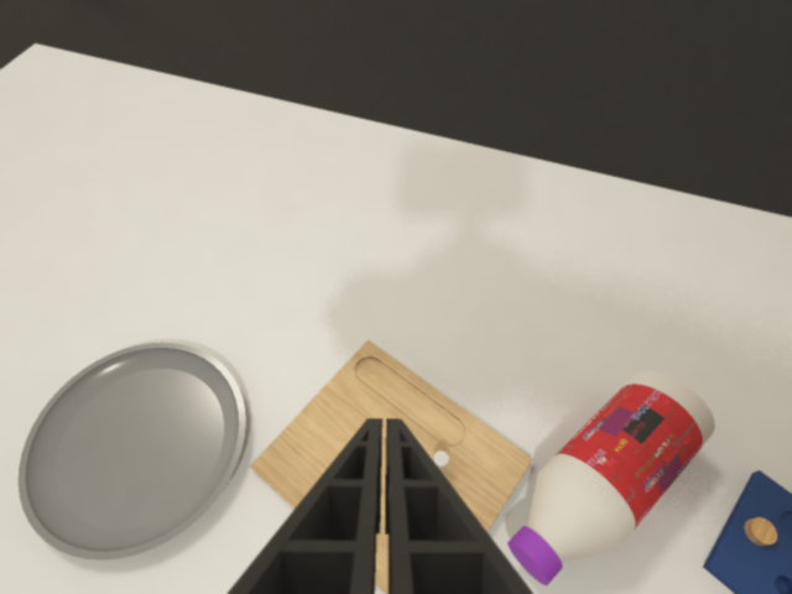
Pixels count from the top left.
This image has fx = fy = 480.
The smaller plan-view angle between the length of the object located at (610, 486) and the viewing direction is 47°.
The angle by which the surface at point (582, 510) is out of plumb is 61°.
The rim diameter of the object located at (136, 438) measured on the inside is 5.5 inches.
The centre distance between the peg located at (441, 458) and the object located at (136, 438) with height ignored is 8.3 inches.
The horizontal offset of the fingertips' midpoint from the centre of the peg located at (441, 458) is 2.3 inches.
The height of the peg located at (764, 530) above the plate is 0.3 inches.
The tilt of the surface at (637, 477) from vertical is 72°.
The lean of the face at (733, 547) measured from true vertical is 90°.
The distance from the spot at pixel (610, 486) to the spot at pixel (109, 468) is 12.8 inches.
